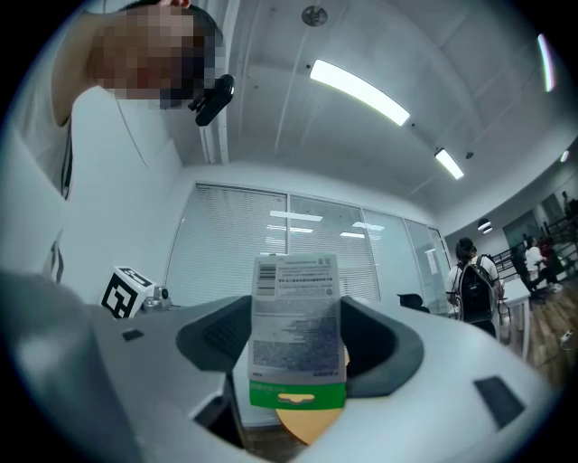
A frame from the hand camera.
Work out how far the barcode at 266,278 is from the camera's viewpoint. 0.11 m
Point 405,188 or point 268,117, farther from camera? Point 405,188
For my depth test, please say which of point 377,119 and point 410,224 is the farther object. Point 410,224
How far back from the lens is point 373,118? 1.71 m
